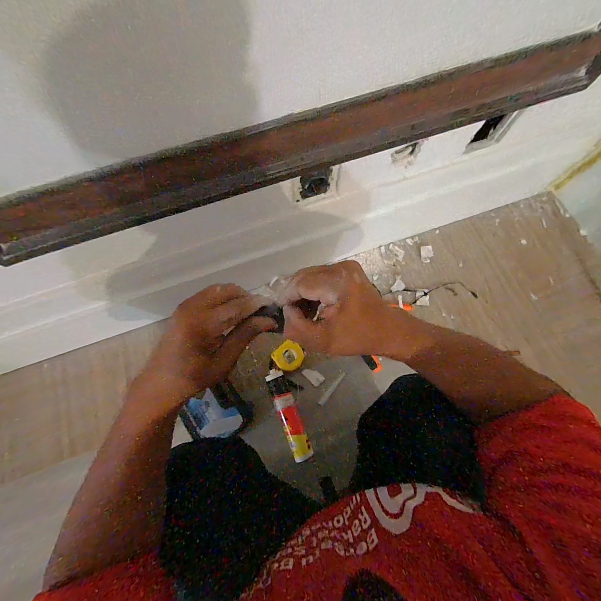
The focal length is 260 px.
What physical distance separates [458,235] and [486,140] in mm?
325

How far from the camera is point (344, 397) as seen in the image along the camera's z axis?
2.261 feet

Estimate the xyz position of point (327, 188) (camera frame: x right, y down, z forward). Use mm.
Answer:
(51, -212, 496)

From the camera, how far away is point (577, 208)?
0.824m

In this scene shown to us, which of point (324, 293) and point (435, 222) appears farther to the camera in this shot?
point (435, 222)

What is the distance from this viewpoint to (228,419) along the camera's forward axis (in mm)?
631

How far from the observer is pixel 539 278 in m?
0.789

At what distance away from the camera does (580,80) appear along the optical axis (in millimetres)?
439

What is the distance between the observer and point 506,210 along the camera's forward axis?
83.8cm

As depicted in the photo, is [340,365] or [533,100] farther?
[340,365]

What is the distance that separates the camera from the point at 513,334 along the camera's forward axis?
0.751m

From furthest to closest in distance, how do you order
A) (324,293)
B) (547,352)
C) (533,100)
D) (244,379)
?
(547,352), (244,379), (533,100), (324,293)

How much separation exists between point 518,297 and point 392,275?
0.378 meters

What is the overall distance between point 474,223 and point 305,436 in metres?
0.823

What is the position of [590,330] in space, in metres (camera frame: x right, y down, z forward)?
(0.824, 0.087, 0.748)

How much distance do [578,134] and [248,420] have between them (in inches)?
46.61

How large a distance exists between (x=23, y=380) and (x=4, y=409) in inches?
3.01

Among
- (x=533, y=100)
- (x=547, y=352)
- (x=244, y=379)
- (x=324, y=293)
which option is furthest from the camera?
(x=547, y=352)

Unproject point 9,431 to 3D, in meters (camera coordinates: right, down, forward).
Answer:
(-0.752, 0.338, 0.680)

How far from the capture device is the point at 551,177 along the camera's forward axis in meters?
0.811

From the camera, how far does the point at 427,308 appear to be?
0.763 metres

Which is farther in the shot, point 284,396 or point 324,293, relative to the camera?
point 284,396

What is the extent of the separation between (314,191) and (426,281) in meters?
0.464
